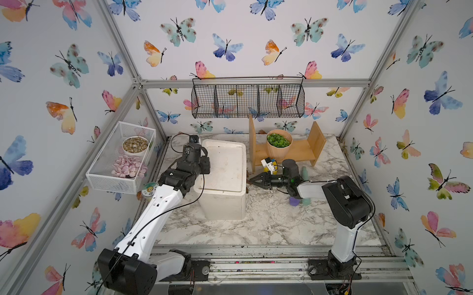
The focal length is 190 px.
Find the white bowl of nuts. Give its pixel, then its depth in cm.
(134, 145), 73.6 cm
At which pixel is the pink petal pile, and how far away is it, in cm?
(124, 166), 63.6 cm
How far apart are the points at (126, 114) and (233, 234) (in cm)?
72.0
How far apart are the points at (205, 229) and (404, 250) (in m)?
0.858
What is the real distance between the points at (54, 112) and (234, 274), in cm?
83.8
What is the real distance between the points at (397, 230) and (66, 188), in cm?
124.3
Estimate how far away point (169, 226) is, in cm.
87.1
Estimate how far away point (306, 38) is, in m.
0.824
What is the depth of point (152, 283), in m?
0.440
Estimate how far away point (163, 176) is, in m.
0.522
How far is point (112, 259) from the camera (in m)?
0.382
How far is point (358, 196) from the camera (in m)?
0.536
